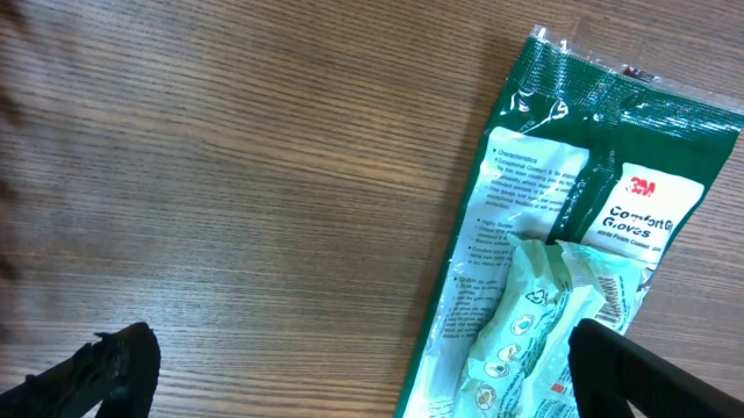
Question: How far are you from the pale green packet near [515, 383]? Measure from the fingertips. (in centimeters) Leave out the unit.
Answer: 14.4

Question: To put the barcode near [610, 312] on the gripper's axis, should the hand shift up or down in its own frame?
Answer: down

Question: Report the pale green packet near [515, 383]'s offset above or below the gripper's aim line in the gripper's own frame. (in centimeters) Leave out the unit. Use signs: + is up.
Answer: -10.0

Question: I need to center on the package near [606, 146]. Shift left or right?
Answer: right

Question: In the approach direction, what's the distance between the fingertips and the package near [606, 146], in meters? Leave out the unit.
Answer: 0.109

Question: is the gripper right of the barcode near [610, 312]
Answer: No.

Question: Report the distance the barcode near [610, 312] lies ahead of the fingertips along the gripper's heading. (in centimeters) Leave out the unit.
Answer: 7.3

